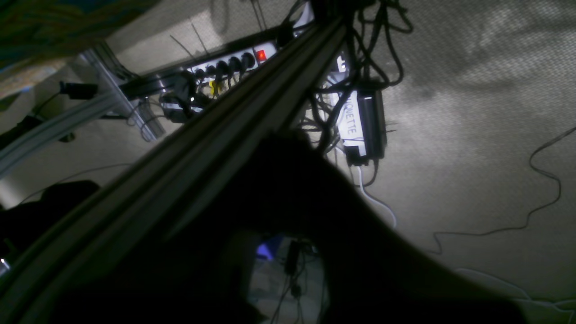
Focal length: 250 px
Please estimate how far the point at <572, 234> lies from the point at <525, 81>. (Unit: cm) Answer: 47.6 cm.
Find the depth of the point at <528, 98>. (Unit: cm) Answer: 51.0 cm.
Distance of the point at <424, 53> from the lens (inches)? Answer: 20.7 in.
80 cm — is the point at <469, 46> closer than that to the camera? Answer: Yes.
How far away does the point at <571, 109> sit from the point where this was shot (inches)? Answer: 19.4 in.
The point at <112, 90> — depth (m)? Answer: 0.870 m.
